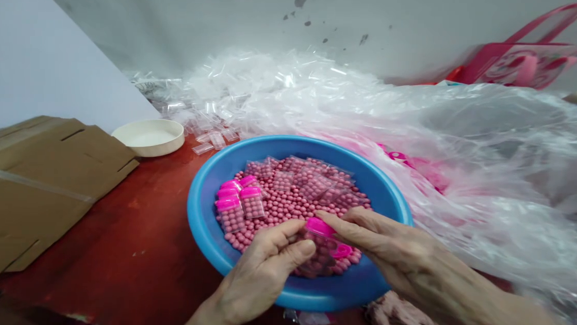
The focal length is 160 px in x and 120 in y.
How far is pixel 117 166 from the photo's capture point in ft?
0.981

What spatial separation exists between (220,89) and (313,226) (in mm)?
583

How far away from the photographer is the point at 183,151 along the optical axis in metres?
0.422

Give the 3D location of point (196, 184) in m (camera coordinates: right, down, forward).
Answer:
(-0.147, 0.047, 0.240)

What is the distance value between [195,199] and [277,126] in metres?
0.257

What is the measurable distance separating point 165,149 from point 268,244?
0.394 metres

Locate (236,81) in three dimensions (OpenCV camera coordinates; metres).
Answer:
(-0.171, -0.358, 0.495)

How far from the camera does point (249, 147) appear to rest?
326 mm

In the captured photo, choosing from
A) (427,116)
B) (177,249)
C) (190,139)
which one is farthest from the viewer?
(190,139)

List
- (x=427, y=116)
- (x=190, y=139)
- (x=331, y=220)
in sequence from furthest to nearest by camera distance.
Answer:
(x=190, y=139), (x=427, y=116), (x=331, y=220)

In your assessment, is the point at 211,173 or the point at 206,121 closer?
the point at 211,173

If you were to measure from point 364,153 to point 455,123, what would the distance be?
182 millimetres

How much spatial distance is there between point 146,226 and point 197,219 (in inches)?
6.74

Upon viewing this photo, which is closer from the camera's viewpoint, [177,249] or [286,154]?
[177,249]

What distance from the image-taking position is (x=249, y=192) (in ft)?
0.995

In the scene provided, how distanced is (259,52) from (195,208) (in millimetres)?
695

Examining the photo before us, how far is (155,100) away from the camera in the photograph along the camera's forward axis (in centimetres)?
51.8

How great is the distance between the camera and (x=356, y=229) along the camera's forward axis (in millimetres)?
160

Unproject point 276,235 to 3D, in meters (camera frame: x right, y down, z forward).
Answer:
(-0.012, 0.091, 0.161)

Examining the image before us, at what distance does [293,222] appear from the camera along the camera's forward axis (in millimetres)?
179

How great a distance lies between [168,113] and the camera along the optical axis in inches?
19.33

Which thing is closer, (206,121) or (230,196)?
(230,196)

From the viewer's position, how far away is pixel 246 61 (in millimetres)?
520
